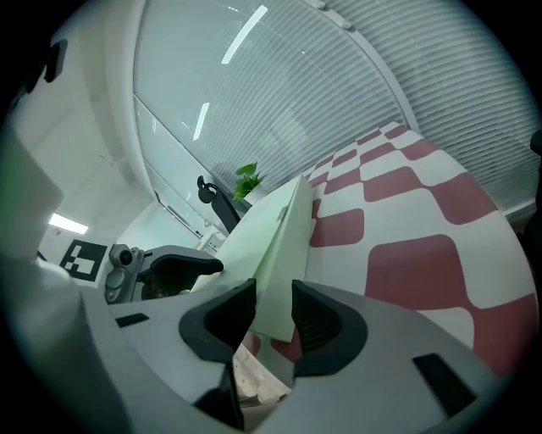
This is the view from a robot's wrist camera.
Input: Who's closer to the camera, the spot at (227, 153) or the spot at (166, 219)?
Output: The spot at (227, 153)
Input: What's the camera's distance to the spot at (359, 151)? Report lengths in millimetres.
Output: About 296 mm
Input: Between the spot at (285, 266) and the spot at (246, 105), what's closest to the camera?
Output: The spot at (285, 266)
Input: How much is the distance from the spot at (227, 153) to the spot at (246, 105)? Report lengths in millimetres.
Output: About 322 mm
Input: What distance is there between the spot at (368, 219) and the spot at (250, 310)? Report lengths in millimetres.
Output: About 174 mm
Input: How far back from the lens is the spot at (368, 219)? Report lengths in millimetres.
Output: About 145 mm
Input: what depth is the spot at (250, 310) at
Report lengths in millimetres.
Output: About 101 mm
